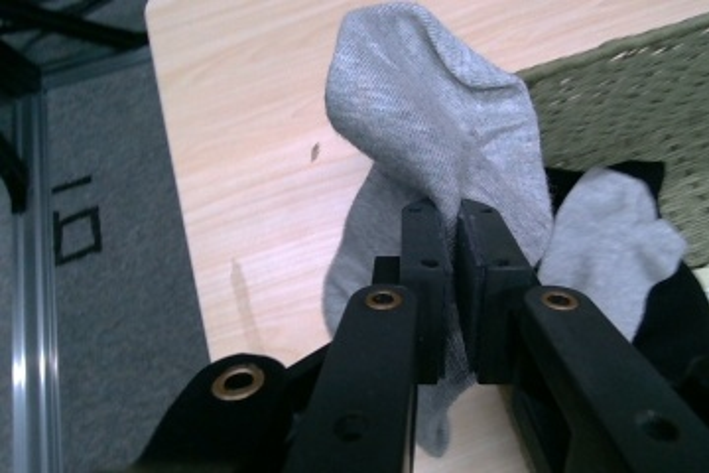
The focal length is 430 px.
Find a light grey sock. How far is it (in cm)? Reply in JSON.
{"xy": [615, 249], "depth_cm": 25.2}
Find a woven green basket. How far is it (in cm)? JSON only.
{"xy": [704, 95], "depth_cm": 29.6}
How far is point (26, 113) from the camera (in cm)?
113.6
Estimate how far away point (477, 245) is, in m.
0.09
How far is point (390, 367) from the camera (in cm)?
6.0
